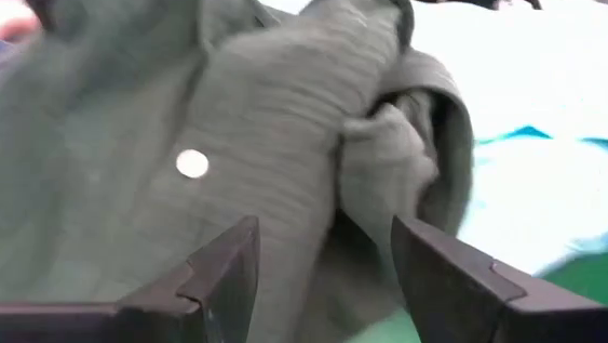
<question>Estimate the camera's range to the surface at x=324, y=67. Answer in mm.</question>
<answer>About 146 mm from the camera.</answer>
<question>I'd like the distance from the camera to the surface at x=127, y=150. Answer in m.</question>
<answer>0.152 m or so.</answer>
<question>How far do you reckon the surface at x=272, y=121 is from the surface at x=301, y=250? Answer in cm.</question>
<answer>Close to 5.3 cm.</answer>
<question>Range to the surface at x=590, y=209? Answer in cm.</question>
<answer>It's roughly 18.5 cm from the lens.</answer>
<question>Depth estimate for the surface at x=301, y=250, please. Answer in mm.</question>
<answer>The surface at x=301, y=250 sits about 135 mm away.</answer>
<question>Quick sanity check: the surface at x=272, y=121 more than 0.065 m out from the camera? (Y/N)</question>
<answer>Y</answer>
